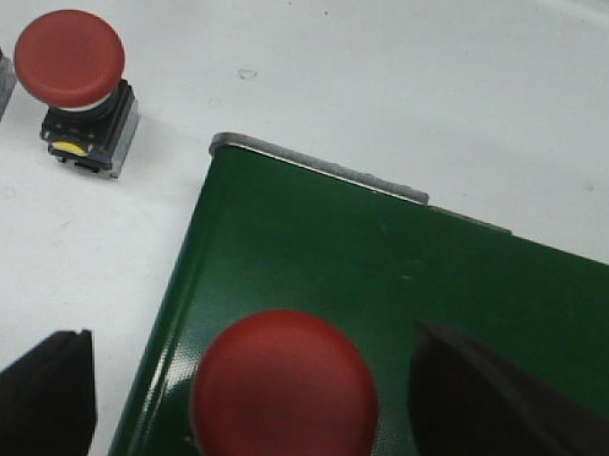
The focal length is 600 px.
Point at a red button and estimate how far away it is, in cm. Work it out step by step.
Position in the image: (283, 389)
Edge pixels: (190, 409), (377, 409)
Span in pixels = 377 - 190 = 187 px
True span: about 3.5 cm
Depth = focal length * true span / span in pixels = 600 * 3.5 / 187 = 11.2 cm
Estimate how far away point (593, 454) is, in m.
0.072
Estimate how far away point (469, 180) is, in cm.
29.8
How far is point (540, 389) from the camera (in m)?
0.089
